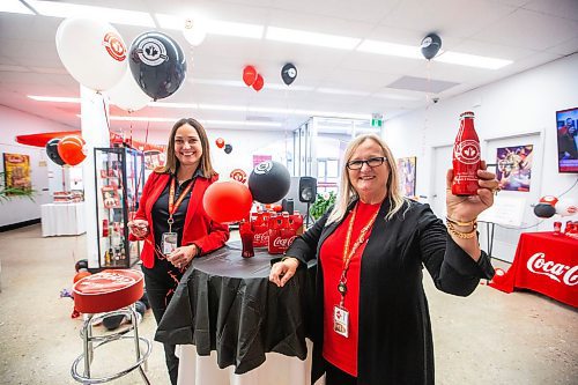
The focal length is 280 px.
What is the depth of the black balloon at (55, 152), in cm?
392.0
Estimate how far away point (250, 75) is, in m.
4.082
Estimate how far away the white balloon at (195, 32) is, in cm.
268.2
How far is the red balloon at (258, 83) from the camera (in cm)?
417.6
